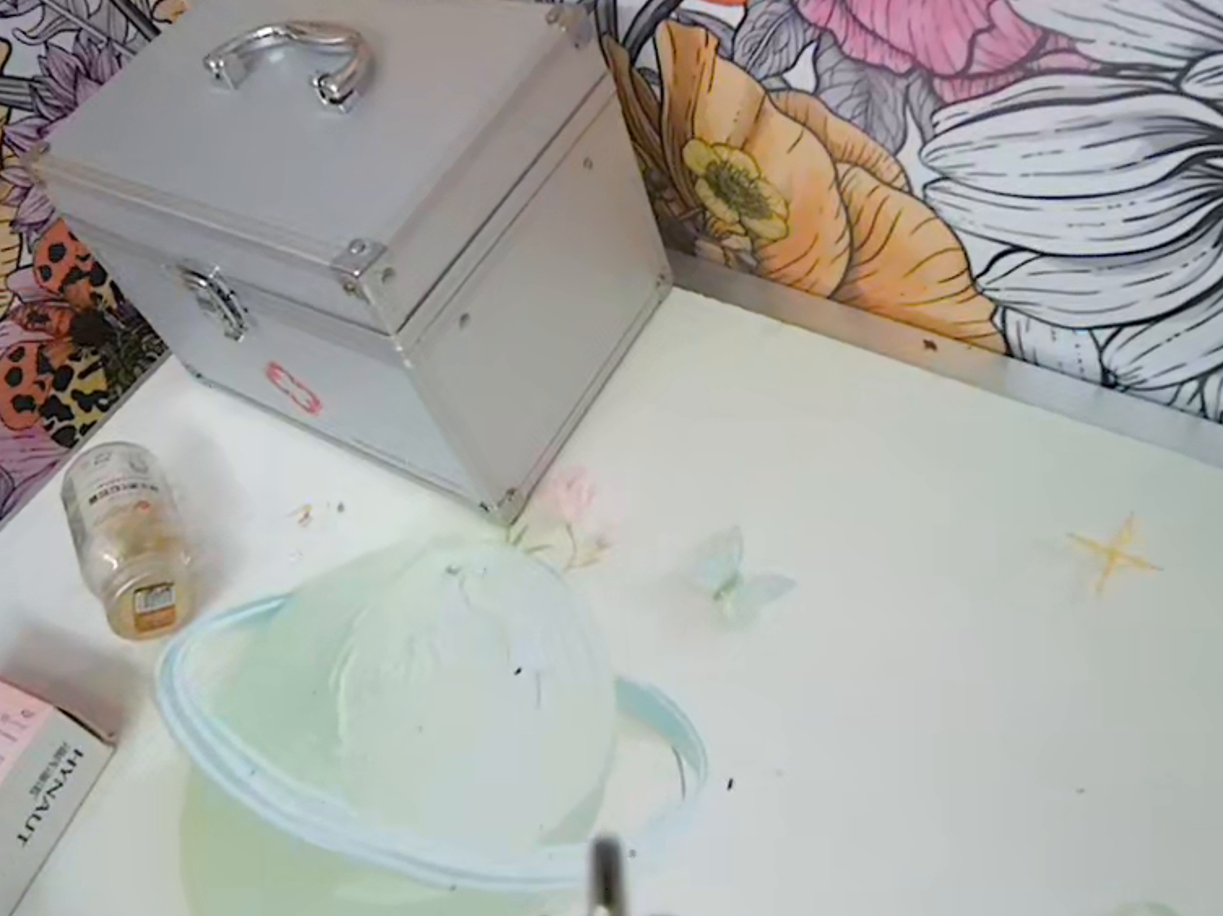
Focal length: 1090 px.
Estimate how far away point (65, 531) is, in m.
0.595
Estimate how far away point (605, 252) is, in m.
0.518
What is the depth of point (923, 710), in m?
0.405
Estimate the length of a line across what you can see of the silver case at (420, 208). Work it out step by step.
Real size ~ 28.4 cm
Opposite edges: (124, 68), (646, 315)
Apparent size = sqrt((646 - 124)**2 + (315 - 68)**2) = 577 px
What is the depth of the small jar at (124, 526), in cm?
53.2
